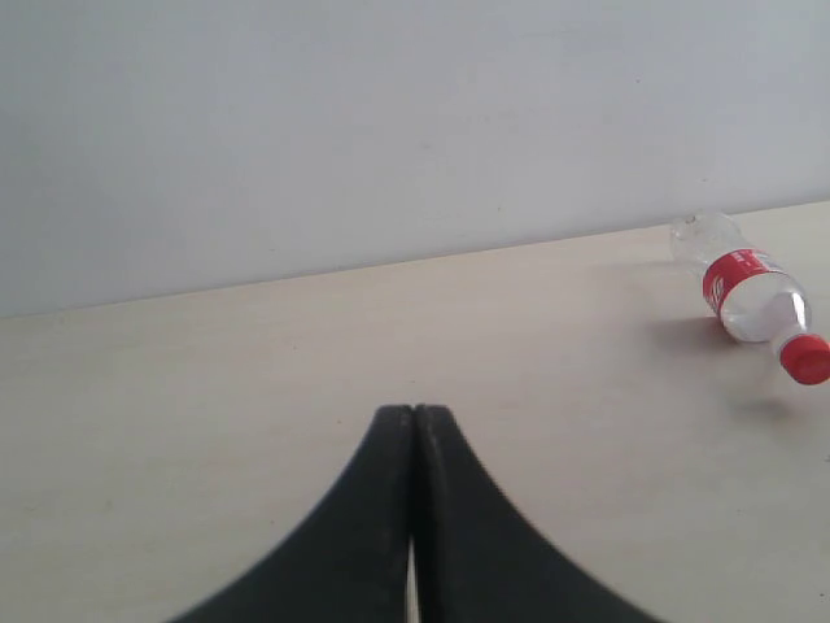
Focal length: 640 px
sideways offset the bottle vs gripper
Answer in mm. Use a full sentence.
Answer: Relative to the jaws, the side-to-side position of the bottle is 256 mm to the right.
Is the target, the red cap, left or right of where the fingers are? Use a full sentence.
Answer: For alignment with the red cap, the direction of travel is right.
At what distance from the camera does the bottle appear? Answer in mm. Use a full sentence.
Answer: The camera sees the bottle at a depth of 476 mm.
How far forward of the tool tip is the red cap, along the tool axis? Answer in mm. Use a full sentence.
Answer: The red cap lies ahead of the gripper tips, along the gripper axis, by 257 mm.
